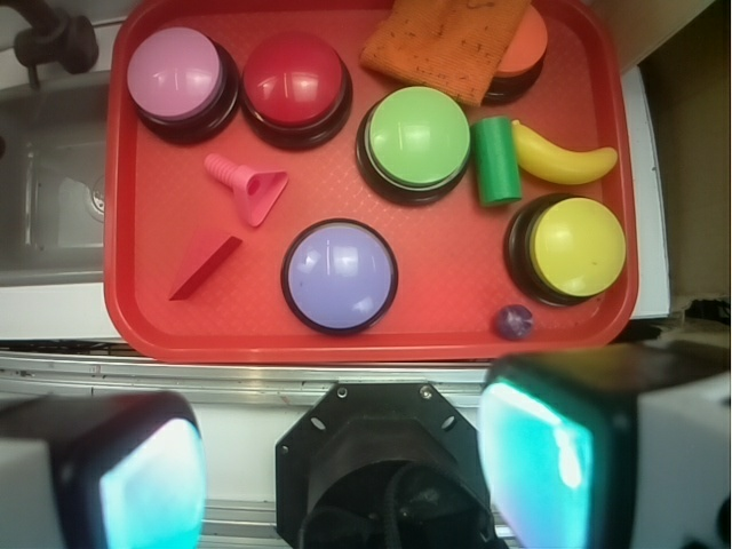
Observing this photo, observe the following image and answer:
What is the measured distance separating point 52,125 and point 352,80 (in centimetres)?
26.1

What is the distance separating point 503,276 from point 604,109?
17.0 cm

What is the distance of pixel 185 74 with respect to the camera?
262mm

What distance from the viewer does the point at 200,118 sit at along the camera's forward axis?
273mm

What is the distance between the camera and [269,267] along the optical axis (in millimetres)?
289

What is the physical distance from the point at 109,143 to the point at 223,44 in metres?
0.122

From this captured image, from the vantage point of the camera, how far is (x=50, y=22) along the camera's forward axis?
0.280 m

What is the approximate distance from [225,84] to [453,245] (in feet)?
0.692

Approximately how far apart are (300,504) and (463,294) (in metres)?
0.194

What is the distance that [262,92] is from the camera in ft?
0.862

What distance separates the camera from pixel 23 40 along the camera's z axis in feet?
0.941

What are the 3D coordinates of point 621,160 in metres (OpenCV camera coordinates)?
(0.223, -0.097, 0.292)

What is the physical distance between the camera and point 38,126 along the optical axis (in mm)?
303

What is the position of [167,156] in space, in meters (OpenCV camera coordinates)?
(-0.143, -0.098, 0.293)

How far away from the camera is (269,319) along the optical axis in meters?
0.287

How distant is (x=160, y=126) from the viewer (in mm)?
277

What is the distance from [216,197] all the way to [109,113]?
0.108 m

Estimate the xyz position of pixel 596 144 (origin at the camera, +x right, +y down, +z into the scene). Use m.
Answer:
(0.212, -0.115, 0.307)
